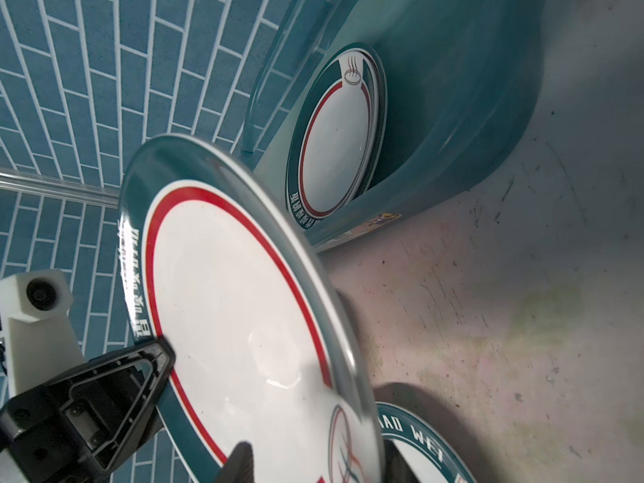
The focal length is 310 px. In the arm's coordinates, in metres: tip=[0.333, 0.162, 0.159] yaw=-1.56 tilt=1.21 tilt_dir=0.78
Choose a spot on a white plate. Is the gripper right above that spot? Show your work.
White plate: at (243, 300)
Spot straight below the gripper: (559, 420)
Offset right in the picture ≈ -0.034 m
Offset up in the picture ≈ 0.048 m
Picture right, in the arm's axes = (cos(yaw), sin(yaw)) = (cos(-1.56), sin(-1.56)) = (0.011, -1.000)
Picture up, in the arm's axes = (-sin(yaw), cos(yaw)) = (1.000, 0.011)
Move = offset right * picture right + offset up * picture up = -0.034 * (0.011, -1.000) + 0.048 * (1.000, 0.011) = (0.048, 0.035) m
New position = tip + move = (0.333, 0.162) + (0.048, 0.035) = (0.381, 0.197) m
Length of the move = sqrt(0.048^2 + 0.035^2) = 0.059 m
Lined up (within 0.02 m)? 0.059 >= 0.02, so no
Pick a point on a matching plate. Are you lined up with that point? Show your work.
Matching plate: at (338, 131)
Spot straight below the gripper: (559, 420)
Offset right in the picture ≈ -0.147 m
Offset up in the picture ≈ 0.258 m
Picture right, in the arm's axes = (cos(yaw), sin(yaw)) = (cos(-1.56), sin(-1.56)) = (0.011, -1.000)
Picture up, in the arm's axes = (-sin(yaw), cos(yaw)) = (1.000, 0.011)
Move = offset right * picture right + offset up * picture up = -0.147 * (0.011, -1.000) + 0.258 * (1.000, 0.011) = (0.256, 0.150) m
New position = tip + move = (0.333, 0.162) + (0.256, 0.150) = (0.589, 0.312) m
Length of the move = sqrt(0.256^2 + 0.150^2) = 0.297 m
Lined up (within 0.02 m)? 0.297 >= 0.02, so no
